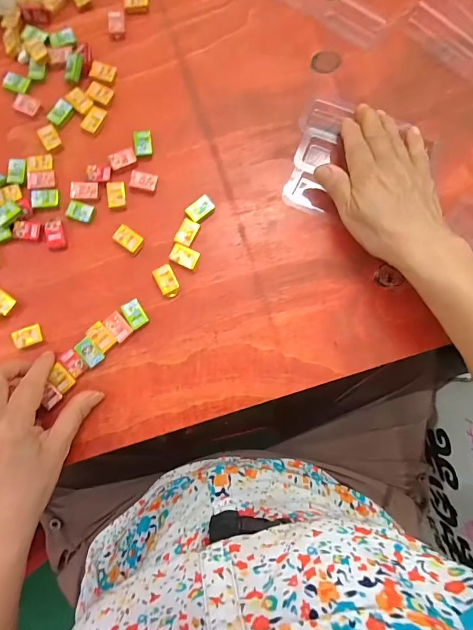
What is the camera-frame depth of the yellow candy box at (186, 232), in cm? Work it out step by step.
Opposite edges: (193, 221), (180, 244)
Actual size parallel to the image plane ≈ 2.5 cm
Size in pixels = √((193 − 180)² + (244 − 221)²) = 26 px
Focal length ≈ 350 px
Depth = focal length × actual size ÷ size in pixels = 350 × 2.5 ÷ 26 = 33.7 cm
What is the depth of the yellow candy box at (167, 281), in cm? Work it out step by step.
Opposite edges: (159, 267), (175, 296)
Actual size parallel to the image plane ≈ 3.1 cm
Size in pixels = √((175 − 159)² + (296 − 267)²) = 33 px
Depth = focal length × actual size ÷ size in pixels = 350 × 3.1 ÷ 33 = 32.9 cm
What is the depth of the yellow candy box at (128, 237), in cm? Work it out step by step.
Opposite edges: (116, 230), (141, 248)
Actual size parallel to the image plane ≈ 2.9 cm
Size in pixels = √((141 − 116)² + (248 − 230)²) = 31 px
Depth = focal length × actual size ÷ size in pixels = 350 × 2.9 ÷ 31 = 32.7 cm
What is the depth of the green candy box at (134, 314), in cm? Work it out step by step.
Opposite edges: (126, 302), (142, 327)
Actual size parallel to the image plane ≈ 2.7 cm
Size in pixels = √((142 − 126)² + (327 − 302)²) = 30 px
Depth = focal length × actual size ÷ size in pixels = 350 × 2.7 ÷ 30 = 31.5 cm
